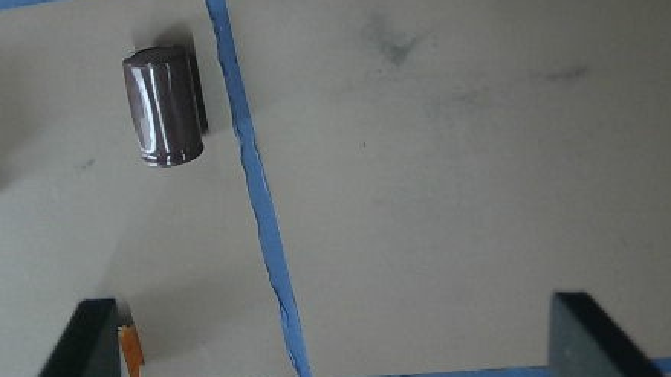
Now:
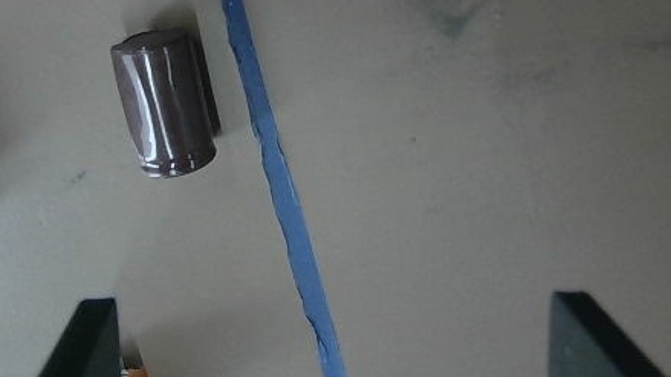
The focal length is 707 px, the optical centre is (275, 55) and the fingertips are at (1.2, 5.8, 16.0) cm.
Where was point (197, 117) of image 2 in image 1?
[190, 119]
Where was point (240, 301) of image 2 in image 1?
[218, 272]
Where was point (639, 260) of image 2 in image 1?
[542, 248]
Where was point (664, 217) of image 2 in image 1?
[561, 214]
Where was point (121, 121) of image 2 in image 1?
[127, 119]
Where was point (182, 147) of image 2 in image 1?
[177, 143]
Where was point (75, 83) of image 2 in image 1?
[90, 86]
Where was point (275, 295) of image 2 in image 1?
[247, 268]
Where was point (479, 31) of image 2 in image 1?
[417, 59]
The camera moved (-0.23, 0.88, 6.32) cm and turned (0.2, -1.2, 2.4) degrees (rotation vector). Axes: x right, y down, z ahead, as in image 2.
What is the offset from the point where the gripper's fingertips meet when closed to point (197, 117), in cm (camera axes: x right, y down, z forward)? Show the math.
In image 1: (190, 119)
Lens distortion: small, but the shift is too small to rely on once the turn is undone
Depth ≈ 26.2 cm
Right of the camera = (x − centre x) × depth / focal length = (197 − 275) × 26.2 / 707 = -2.9 cm
Down from the camera = (y − centre y) × depth / focal length = (117 − 55) × 26.2 / 707 = 2.3 cm
From the fingertips = (right, down, depth) − fingertips = (-2.9, 2.3, 26.2) − (1.2, 5.8, 16.0) = (-4.1, -3.5, 10.2) cm
Would the fingertips close on that exact spot? no
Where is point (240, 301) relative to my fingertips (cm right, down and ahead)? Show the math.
In image 1: (218, 272)
Lens distortion: small
With the camera's turn undone = (218, 272) rotated by (-0.2, 1.2, -2.4) degrees = (242, 276)
Shift in y = 276 − 301 = -25 px
Pixels from centre = 276 − 55 = 221 px
Depth = (focal length × move down − pixels from centre × move ahead) / shift = (707 × 0.88 − 221 × 6.32) / (-25) = (622.16 − 1396.72) / (-25) = -774.56 / (-25) = 31.0 cm
Right of the camera = (x − centre x) × depth / focal length = (240 − 275) × 31.0 / 707 = -1.5 cm
Down from the camera = (y − centre y) × depth / focal length = (301 − 55) × 31.0 / 707 = 10.8 cm
From the fingertips = (right, down, depth) − fingertips = (-1.5, 10.8, 31.0) − (1.2, 5.8, 16.0) = (-2.7, 5.0, 15.0) cm
Would the fingertips close on that exact spot? no
